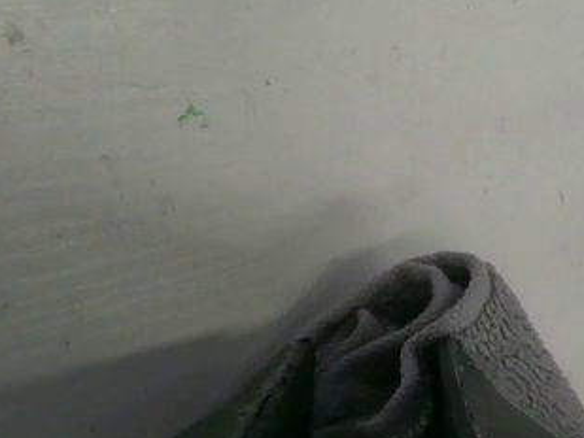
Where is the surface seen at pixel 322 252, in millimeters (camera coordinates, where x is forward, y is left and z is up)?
(168, -7, -8)

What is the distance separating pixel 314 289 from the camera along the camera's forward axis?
0.554 ft

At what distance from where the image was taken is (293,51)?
154mm

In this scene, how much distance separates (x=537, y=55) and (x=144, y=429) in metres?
0.144

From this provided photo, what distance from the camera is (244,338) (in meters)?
0.159

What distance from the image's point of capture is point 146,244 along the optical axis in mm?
142

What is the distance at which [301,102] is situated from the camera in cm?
15.8

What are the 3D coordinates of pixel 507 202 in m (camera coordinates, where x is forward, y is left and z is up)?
(0.207, -0.062, 0.005)

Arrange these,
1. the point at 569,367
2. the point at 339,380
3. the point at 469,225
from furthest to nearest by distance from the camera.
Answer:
1. the point at 569,367
2. the point at 469,225
3. the point at 339,380

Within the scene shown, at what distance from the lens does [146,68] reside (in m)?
0.137

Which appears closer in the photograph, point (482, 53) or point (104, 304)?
point (104, 304)

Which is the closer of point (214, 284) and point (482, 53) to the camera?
point (214, 284)

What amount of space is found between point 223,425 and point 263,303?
61 millimetres

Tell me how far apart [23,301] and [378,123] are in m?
0.085

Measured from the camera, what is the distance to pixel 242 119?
5.91 inches

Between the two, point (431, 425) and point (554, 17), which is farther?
point (554, 17)

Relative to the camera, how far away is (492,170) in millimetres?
200

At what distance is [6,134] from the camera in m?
0.125

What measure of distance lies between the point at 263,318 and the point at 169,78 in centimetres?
5.4

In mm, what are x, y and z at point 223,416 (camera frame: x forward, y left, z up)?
(105, 9, -27)

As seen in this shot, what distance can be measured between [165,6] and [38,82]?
0.026 m

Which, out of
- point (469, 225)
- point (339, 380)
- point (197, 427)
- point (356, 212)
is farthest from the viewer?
point (469, 225)
